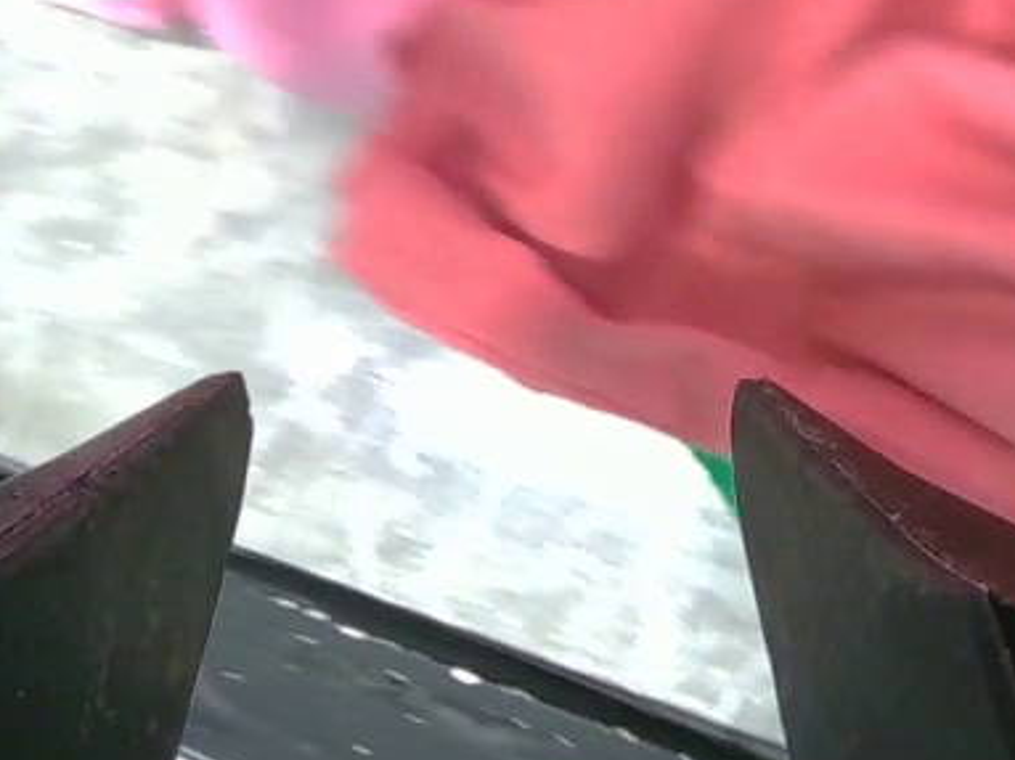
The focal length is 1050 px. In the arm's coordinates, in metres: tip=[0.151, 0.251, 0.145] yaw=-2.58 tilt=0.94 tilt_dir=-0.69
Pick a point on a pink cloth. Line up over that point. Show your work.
Pink cloth: at (944, 125)
Where the gripper would land: (617, 374)
Offset right in the image: about 0.060 m
Offset up in the image: about 0.043 m
Image right, in the arm's axes = (cos(yaw), sin(yaw)) = (cos(-2.58), sin(-2.58)) = (-0.846, -0.533)
Image up, in the arm's axes = (-sin(yaw), cos(yaw)) = (0.533, -0.846)
Move = offset right * image right + offset up * image up = 0.060 * (-0.846, -0.533) + 0.043 * (0.533, -0.846) = (-0.028, -0.068) m
New position = tip + move = (0.151, 0.251) + (-0.028, -0.068) = (0.123, 0.183) m
Length of the move = sqrt((-0.028)^2 + (-0.068)^2) = 0.074 m
Lined up to begin with (within 0.02 m)? 0.074 >= 0.02, so no
